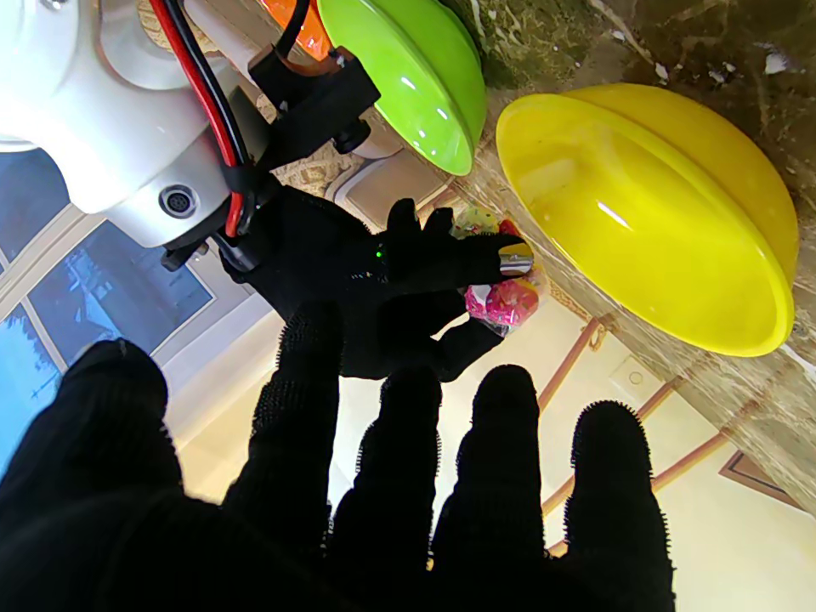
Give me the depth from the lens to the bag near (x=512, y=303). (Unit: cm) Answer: 20.0
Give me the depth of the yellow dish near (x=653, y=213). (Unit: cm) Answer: 23.0
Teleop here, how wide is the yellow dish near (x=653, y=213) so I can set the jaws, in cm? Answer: 12.1
